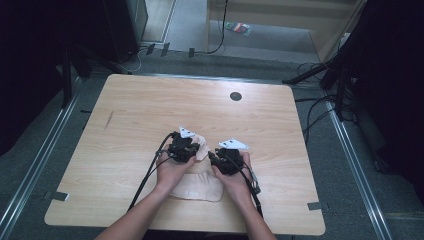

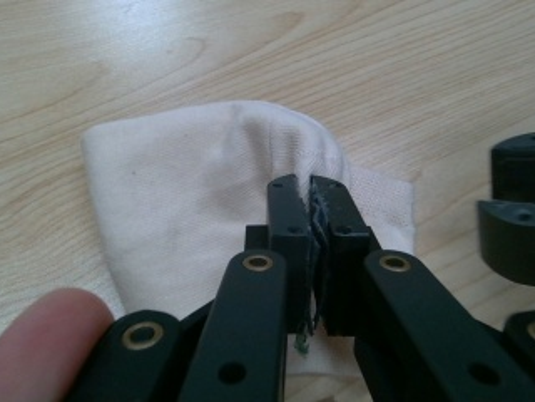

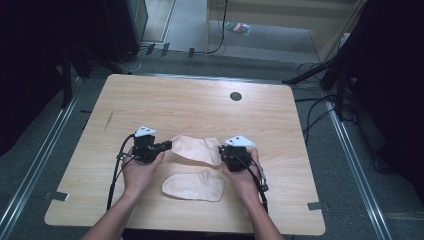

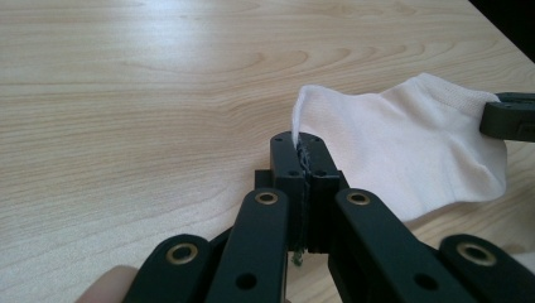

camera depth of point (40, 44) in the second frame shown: 14 centimeters
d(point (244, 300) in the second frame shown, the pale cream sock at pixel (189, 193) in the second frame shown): 5 centimeters
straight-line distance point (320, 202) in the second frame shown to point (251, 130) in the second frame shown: 3 centimeters
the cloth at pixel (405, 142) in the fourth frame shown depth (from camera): 18 centimeters
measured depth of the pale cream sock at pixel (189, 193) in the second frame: 10 centimeters
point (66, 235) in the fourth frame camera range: 11 centimeters
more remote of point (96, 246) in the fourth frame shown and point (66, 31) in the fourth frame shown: Point (66, 31) in the fourth frame shown
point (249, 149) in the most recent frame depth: 16 centimeters
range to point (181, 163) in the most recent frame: 15 centimeters
